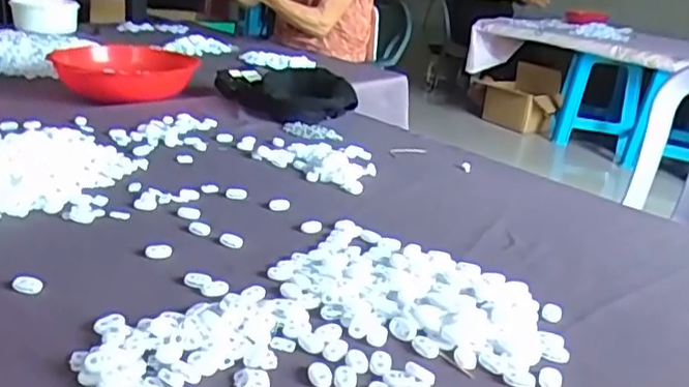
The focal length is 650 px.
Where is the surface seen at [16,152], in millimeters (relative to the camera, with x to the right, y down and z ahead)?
(-351, -44, 695)

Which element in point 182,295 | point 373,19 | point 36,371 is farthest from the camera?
point 373,19

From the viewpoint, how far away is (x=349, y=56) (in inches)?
68.13

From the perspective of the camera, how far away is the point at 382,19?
5.590 feet

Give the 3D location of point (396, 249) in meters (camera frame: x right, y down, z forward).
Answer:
(0.051, 0.055, 0.634)

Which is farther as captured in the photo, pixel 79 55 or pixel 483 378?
pixel 79 55

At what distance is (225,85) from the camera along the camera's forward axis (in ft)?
3.729

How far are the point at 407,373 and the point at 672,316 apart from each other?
11.40 inches

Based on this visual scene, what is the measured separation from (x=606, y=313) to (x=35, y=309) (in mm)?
479

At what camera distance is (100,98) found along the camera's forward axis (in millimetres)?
1062

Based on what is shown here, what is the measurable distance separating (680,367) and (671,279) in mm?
145

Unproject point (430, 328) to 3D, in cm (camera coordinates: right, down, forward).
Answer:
(6.8, 10.6, 51.0)

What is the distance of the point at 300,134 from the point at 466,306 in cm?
50.0

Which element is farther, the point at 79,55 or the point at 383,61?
the point at 383,61

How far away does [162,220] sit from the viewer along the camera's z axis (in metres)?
0.653

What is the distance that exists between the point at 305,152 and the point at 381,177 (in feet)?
0.365

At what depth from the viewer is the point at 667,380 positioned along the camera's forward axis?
50.9cm

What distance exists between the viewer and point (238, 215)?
679 millimetres

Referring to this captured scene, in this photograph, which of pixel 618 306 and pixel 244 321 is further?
pixel 618 306

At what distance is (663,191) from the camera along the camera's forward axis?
240.9cm

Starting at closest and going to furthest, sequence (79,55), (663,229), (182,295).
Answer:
1. (182,295)
2. (663,229)
3. (79,55)

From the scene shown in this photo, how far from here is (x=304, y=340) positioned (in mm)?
488

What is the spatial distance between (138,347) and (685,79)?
1.309 m
